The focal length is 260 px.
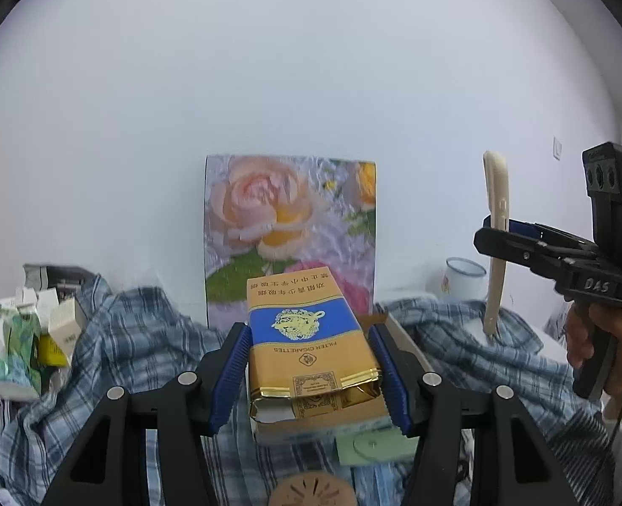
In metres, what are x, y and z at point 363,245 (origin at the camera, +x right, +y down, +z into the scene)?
(0.093, -0.014, 0.456)

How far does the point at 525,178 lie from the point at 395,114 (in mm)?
572

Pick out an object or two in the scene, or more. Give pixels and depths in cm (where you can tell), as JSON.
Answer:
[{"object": "white wall", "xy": [310, 81], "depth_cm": 41.1}, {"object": "white cup", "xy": [462, 277], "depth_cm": 50.5}, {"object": "gold-and-blue cigarette pack", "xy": [310, 347], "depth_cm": 10.5}, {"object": "blue plaid cloth", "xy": [141, 339], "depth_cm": 30.5}, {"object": "round tan disc", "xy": [312, 500]}, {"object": "beige phone case", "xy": [498, 193], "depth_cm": 13.4}]

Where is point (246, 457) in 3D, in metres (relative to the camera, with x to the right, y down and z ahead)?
(-0.067, 0.213, 0.202)

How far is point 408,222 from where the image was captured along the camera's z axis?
1.874 feet

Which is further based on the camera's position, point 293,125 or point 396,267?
point 396,267

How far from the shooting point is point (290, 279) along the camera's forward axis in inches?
5.84

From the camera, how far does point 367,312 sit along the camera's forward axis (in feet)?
1.531

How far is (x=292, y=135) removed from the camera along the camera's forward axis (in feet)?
1.445

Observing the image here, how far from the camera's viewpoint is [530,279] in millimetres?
807

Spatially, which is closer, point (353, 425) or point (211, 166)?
point (353, 425)

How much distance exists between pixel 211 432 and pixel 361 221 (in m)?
0.423

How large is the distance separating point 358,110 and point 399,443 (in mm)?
543

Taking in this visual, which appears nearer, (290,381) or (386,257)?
(290,381)

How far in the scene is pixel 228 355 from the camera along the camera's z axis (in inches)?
3.48

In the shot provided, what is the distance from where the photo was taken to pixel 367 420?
0.237 metres

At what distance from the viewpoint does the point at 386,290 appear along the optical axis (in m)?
0.619

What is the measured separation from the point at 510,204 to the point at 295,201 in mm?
712
